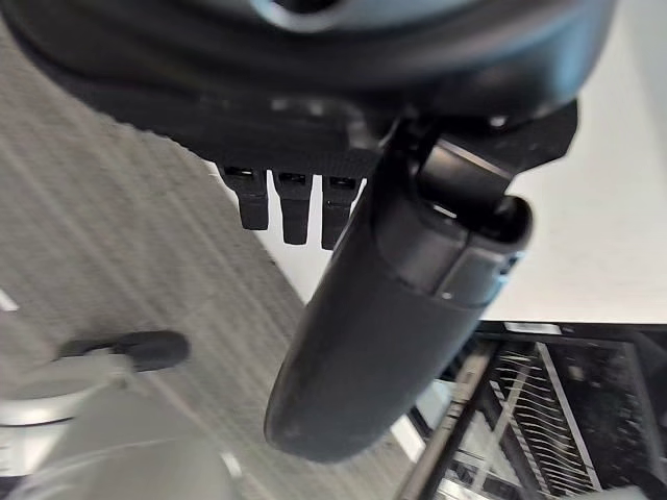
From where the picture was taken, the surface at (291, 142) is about 59 mm away.
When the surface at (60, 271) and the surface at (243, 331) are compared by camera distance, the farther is the surface at (243, 331).
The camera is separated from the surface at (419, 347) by 62 mm.
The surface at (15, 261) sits 494 mm from the camera.
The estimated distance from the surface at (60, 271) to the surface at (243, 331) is 323 mm.
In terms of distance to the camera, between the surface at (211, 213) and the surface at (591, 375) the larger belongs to the surface at (211, 213).
